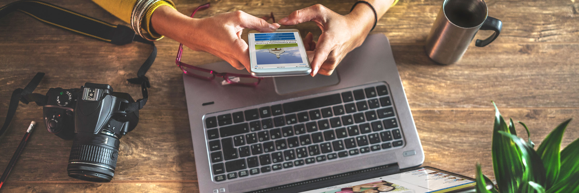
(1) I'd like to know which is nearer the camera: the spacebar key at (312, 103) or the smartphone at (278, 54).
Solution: The smartphone.
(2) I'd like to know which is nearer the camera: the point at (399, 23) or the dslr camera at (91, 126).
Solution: The dslr camera at (91, 126).
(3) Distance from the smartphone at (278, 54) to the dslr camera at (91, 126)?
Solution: 10.6 inches.
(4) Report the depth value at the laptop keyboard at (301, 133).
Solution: 20.1 inches.
